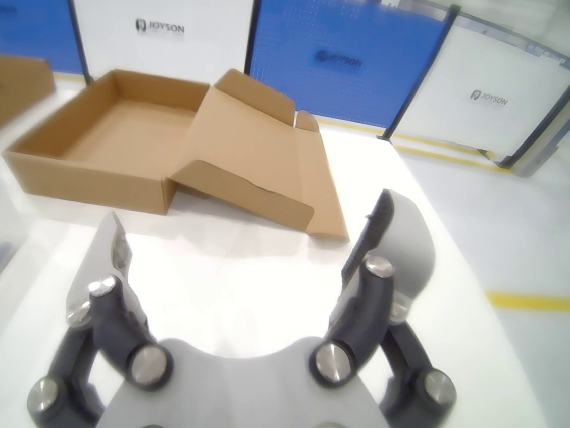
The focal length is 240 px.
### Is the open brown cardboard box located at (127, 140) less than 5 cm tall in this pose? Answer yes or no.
No

